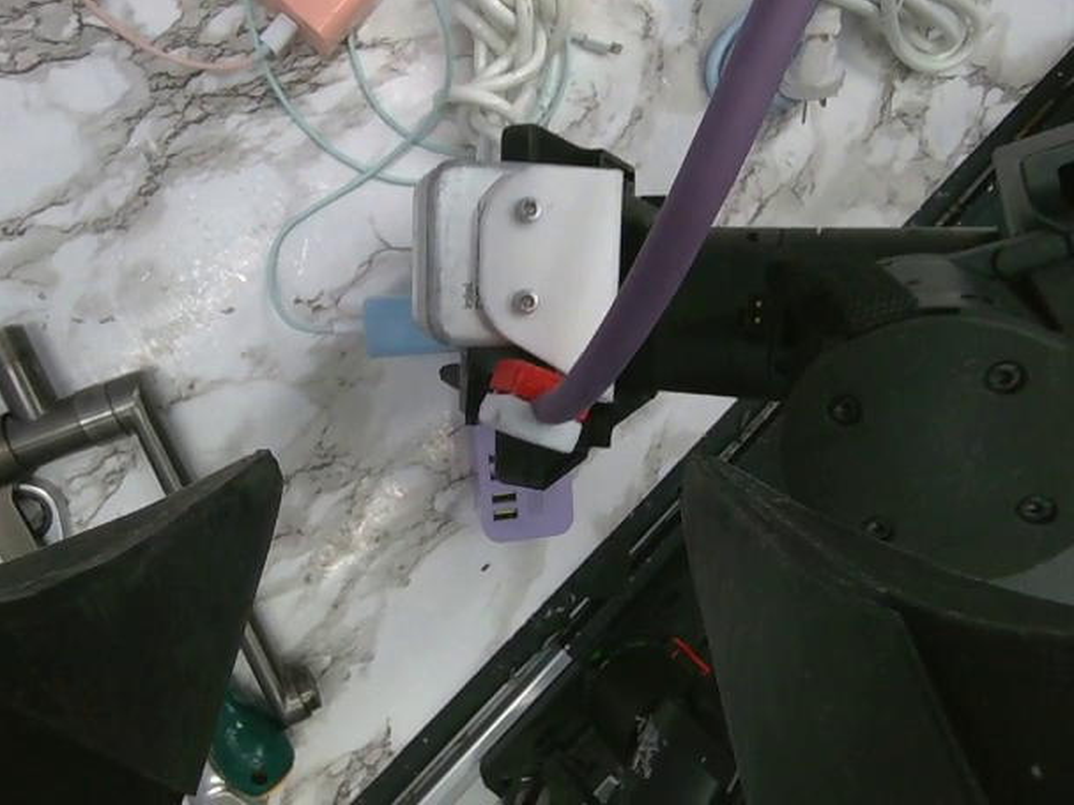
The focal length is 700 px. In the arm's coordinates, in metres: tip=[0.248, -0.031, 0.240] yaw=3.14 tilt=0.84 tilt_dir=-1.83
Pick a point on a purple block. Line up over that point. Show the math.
Purple block: pixel (517, 513)
Where the gripper would land: (383, 395)
Error right in the image ≈ 0.066 m
Error up in the image ≈ -0.062 m
Image right, in the arm's axes = (cos(yaw), sin(yaw)) = (cos(3.14), sin(3.14)) = (-1.000, 0.002)
Image up, in the arm's axes = (-sin(yaw), cos(yaw)) = (-0.002, -1.000)
Move = error right × image right + error up × image up = 0.066 × (-1.000, 0.002) + (-0.062) × (-0.002, -1.000) = (-0.066, 0.062) m
Target = tip + move = (0.248, -0.031) + (-0.066, 0.062) = (0.182, 0.031) m
Length of the move = √((-0.066)² + 0.062²) = 0.091 m
Already lined up (within 0.02 m)? 0.091 ≥ 0.02, so no
